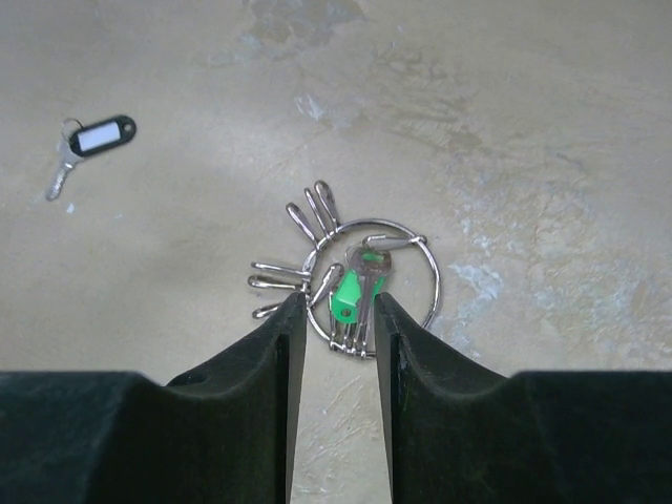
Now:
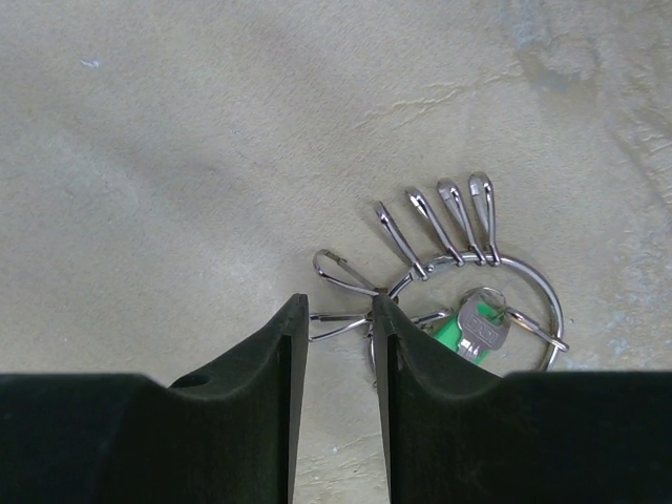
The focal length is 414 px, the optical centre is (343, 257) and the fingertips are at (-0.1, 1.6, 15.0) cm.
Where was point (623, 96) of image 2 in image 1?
[382, 113]
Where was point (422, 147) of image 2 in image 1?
[291, 181]
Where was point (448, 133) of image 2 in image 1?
[301, 169]
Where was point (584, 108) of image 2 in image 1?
[366, 127]
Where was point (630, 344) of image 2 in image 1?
[490, 237]
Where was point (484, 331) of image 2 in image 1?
[372, 266]
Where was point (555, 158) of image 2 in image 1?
[365, 155]
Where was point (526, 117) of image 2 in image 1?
[338, 144]
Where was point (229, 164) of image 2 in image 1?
[193, 234]
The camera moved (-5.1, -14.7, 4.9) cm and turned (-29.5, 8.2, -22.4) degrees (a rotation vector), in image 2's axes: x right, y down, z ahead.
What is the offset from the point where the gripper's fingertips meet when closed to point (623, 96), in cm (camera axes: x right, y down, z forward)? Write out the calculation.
Match in image 1: (382, 113)
Lens distortion: small
Corrected for the turn = (382, 113) rotated by (29.5, -8.2, 22.4) degrees = (451, -171)
Parallax in y = -171 - 96 = -267 px
Pixels from centre = -171 - 257 = -428 px
Depth = (focal length × move down - pixels from centre × move ahead) / parallax = (414 × (-14.7) - (-428) × 4.9) / (-267) = (-6085.8 - (-2097.2)) / (-267) = -3988.6 / (-267) = 14.9 cm
Right of the camera ≈ 10.3 cm
Down from the camera ≈ -5.9 cm
From the fingertips = (right, down, depth) - fingertips = (10.3, -5.9, 14.9) - (-0.1, 1.6, 15.0) = (10.4, -7.5, -0.1) cm
Is that point where the fingertips would close? no
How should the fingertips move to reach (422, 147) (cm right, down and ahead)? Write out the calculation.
Match in image 1: (291, 181)
Lens distortion: small
Corrected for the turn = (291, 181) rotated by (29.5, -8.2, 22.4) degrees = (300, -125)
Parallax in y = -125 - 147 = -272 px
Pixels from centre = -125 - 257 = -382 px
Depth = (focal length × move down - pixels from centre × move ahead) / parallax = (414 × (-14.7) - (-382) × 4.9) / (-272) = (-6085.8 - (-1871.8)) / (-272) = -4214 / (-272) = 15.5 cm
Right of the camera = (x - centre x) × depth / focal length = (422 - 343) × 15.5 / 414 = 3.0 cm
Down from the camera = (y - centre y) × depth / focal length = (147 - 257) × 15.5 / 414 = -4.1 cm
From the fingertips = (right, down, depth) - fingertips = (3.0, -4.1, 15.5) - (-0.1, 1.6, 15.0) = (3.1, -5.7, 0.5) cm
Is that point where the fingertips would close? no
